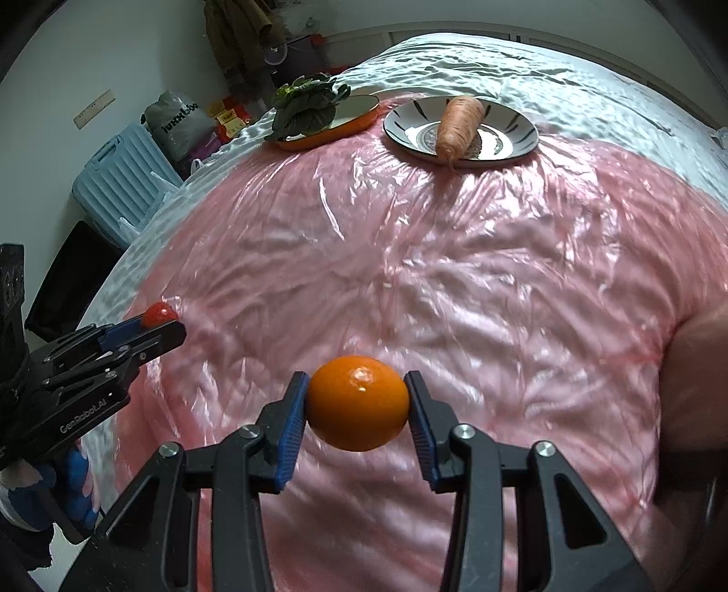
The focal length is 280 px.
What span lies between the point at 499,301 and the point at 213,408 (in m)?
0.208

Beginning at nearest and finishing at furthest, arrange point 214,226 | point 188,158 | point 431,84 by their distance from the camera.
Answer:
point 214,226 → point 431,84 → point 188,158

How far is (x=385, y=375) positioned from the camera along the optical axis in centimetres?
9.8

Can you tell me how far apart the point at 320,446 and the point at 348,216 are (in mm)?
178

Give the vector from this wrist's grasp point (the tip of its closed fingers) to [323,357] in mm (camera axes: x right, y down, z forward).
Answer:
(-22, -3, 46)

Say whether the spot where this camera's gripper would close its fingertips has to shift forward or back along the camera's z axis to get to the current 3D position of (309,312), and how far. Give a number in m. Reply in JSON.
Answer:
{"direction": "forward", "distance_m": 0.067}

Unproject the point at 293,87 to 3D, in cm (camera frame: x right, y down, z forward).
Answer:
(-9.5, -32.9, 32.2)

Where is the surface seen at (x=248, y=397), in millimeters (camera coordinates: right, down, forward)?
(-73, 63, 173)

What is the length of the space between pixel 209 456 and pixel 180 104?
61.63 inches

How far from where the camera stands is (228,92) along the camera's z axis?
4.114 ft

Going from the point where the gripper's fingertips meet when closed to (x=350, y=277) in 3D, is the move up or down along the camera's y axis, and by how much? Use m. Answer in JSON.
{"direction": "up", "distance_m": 0.056}

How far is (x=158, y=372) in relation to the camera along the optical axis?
19.8cm

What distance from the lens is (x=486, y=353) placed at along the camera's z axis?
14.7 centimetres

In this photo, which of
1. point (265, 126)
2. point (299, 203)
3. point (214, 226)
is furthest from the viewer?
point (265, 126)

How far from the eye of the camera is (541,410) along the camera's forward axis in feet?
0.396

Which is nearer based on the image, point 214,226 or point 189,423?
point 189,423

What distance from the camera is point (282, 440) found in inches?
2.82

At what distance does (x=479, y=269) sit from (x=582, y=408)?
0.114 metres

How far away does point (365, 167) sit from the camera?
25.9cm

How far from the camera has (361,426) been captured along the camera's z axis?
0.089 meters

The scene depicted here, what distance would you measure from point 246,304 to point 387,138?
247 millimetres

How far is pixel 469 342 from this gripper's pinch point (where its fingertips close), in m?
0.071

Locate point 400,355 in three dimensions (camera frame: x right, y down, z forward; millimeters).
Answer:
(26, 30, 163)

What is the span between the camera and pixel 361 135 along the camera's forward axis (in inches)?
12.06

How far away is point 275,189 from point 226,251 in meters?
0.085

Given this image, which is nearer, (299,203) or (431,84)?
(299,203)
